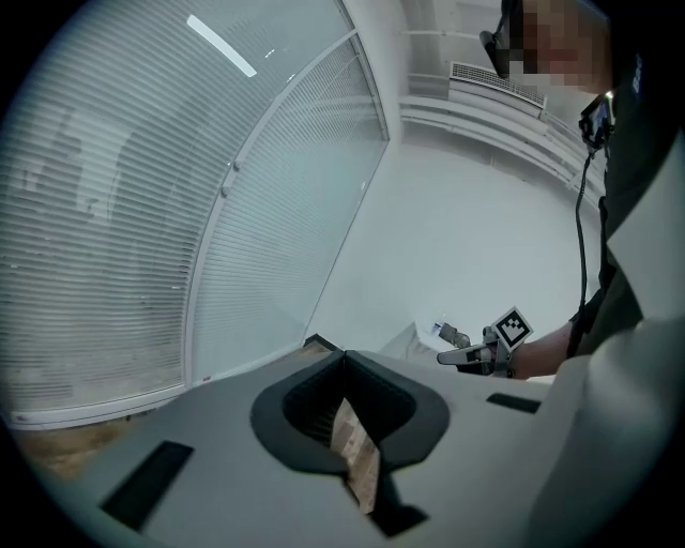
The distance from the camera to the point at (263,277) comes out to 89 cm.
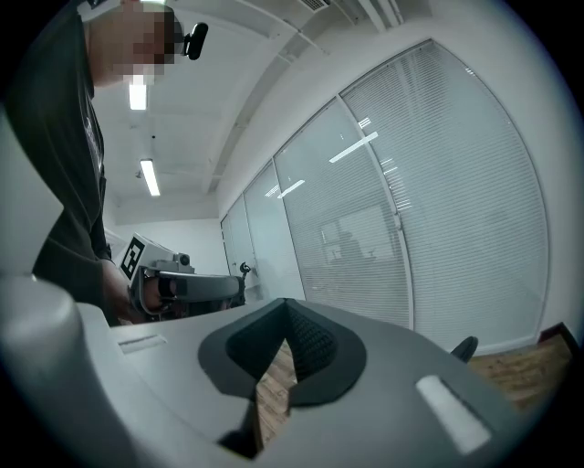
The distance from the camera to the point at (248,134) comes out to 238 cm.
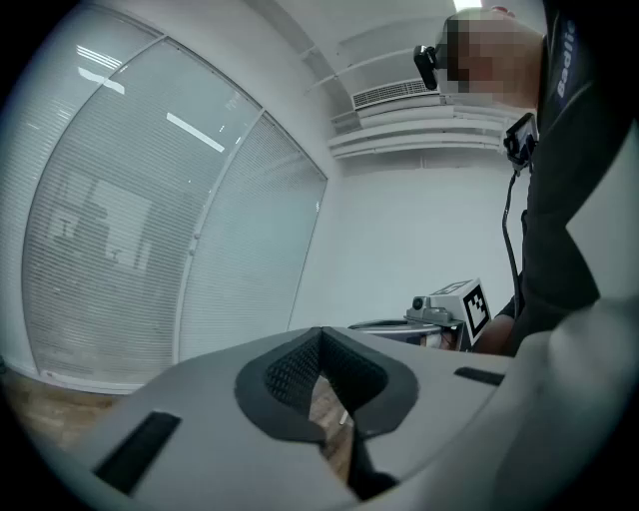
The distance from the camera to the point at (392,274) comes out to 148 cm.
